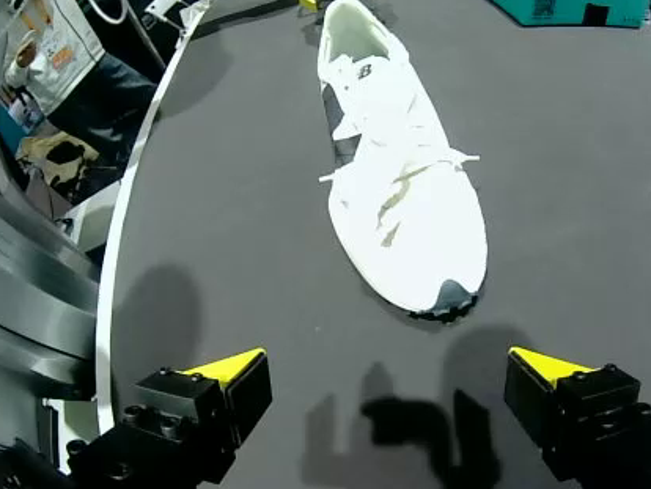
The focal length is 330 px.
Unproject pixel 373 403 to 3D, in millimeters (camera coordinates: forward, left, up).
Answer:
(217, -30, -113)

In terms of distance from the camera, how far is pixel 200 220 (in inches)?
13.55

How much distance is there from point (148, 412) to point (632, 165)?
40.6 centimetres

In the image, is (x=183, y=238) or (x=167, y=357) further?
(x=183, y=238)

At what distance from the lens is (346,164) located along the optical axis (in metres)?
0.25

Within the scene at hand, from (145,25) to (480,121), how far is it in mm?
2163

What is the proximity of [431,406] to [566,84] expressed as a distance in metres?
0.39

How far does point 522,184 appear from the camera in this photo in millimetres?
254

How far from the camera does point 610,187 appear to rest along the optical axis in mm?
223

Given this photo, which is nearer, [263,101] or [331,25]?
[331,25]

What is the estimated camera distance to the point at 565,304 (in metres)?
0.20

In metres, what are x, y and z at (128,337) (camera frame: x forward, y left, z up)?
(0.310, 0.220, -0.100)

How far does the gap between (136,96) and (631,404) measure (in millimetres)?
2118

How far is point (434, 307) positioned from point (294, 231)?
0.505ft

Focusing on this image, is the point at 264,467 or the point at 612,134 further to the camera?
the point at 612,134

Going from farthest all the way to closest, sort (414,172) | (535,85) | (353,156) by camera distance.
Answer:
1. (535,85)
2. (353,156)
3. (414,172)

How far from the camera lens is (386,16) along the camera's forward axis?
1.480ft

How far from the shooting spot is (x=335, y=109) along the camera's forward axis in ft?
0.82

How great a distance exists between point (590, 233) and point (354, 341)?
21.7cm

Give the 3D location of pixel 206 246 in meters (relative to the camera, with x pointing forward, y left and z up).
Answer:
(0.325, 0.122, -0.002)

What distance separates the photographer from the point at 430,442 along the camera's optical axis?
19.2 cm

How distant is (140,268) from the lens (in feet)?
1.13

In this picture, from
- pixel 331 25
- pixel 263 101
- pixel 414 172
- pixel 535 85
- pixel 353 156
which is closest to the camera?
pixel 414 172
